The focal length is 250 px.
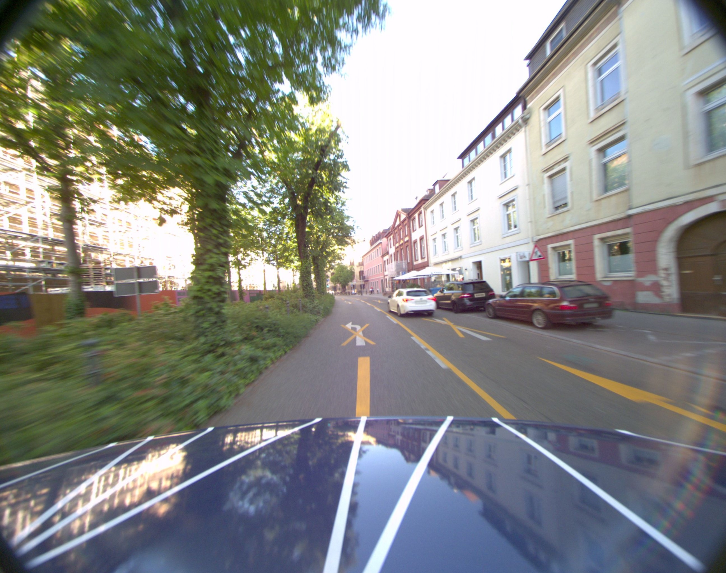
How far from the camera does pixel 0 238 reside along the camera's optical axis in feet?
49.8

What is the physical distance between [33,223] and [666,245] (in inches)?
1325

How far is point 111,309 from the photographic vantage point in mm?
9838

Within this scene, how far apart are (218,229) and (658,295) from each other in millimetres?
12848

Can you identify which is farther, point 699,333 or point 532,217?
point 532,217

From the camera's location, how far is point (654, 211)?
820 cm

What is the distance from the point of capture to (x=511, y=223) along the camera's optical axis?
1628 cm

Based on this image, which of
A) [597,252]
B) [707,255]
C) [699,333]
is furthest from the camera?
[597,252]

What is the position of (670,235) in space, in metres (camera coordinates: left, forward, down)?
(-9.46, 7.88, -1.66)

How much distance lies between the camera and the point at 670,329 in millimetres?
6940

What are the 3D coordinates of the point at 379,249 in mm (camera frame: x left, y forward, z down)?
(-3440, 56540, -8910)

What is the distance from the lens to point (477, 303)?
12466mm

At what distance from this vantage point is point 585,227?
10811mm

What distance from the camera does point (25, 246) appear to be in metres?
16.9

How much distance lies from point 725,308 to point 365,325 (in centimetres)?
1085

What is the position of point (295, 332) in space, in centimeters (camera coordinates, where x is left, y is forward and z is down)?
(196, 726, 123)

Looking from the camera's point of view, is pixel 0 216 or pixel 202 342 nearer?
pixel 202 342

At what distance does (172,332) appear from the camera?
6.47 meters

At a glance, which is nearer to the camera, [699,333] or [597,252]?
[699,333]

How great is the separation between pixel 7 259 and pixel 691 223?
32.9 meters

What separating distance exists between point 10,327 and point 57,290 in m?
13.0

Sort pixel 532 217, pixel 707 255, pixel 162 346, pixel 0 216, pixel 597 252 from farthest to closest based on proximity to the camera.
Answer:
pixel 0 216, pixel 532 217, pixel 597 252, pixel 707 255, pixel 162 346

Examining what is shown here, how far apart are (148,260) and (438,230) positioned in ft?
95.9
